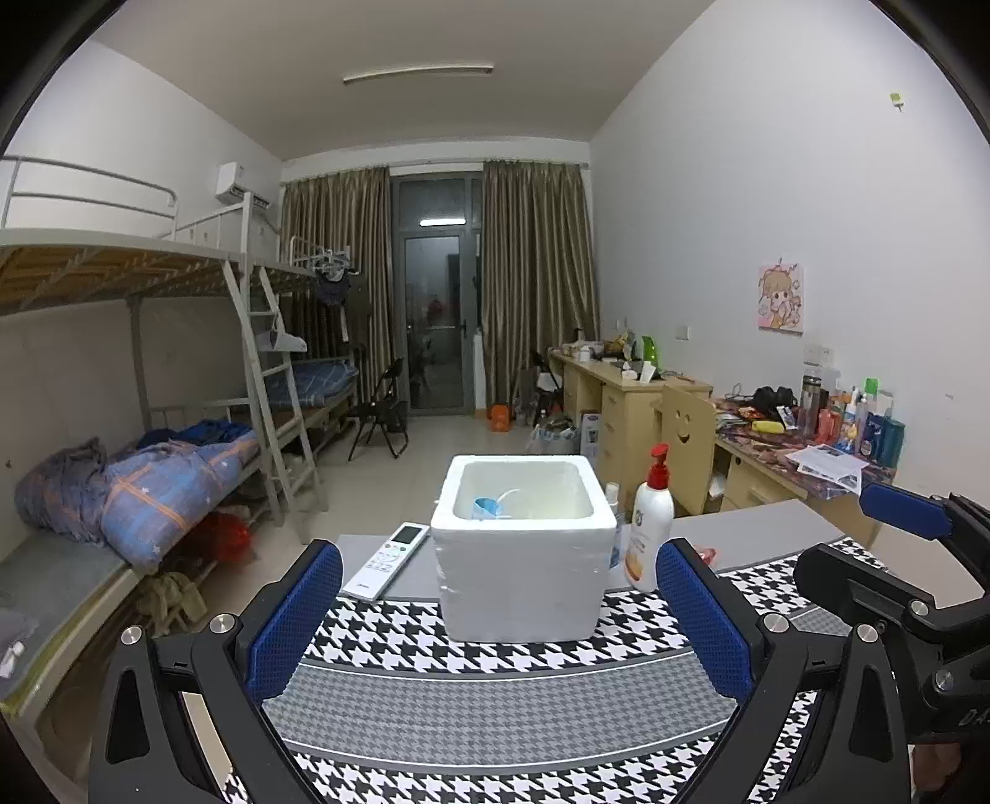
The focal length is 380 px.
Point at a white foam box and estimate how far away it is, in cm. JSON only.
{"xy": [523, 556], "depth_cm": 34.2}
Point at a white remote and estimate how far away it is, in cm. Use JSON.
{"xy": [387, 560], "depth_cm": 50.6}
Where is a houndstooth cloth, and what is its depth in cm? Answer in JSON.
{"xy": [495, 717], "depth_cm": 28.6}
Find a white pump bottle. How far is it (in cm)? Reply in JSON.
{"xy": [650, 526], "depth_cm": 42.8}
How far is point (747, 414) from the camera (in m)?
1.231
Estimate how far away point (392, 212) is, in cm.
344.0
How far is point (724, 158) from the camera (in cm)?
137.8
